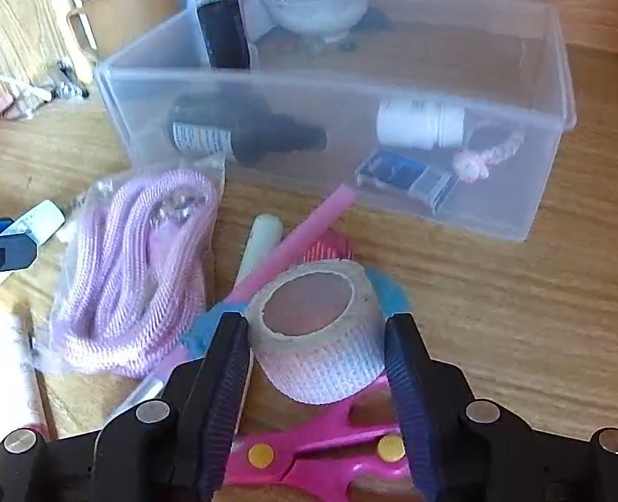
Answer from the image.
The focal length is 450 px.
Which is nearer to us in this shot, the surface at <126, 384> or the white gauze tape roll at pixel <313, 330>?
The white gauze tape roll at pixel <313, 330>
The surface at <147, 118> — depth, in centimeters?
24.8 centimeters
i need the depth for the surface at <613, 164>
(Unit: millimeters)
233 millimeters
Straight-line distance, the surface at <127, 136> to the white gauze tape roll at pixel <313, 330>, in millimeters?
213 millimeters
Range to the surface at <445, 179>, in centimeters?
19.7 centimeters
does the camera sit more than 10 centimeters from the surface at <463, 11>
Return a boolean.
True
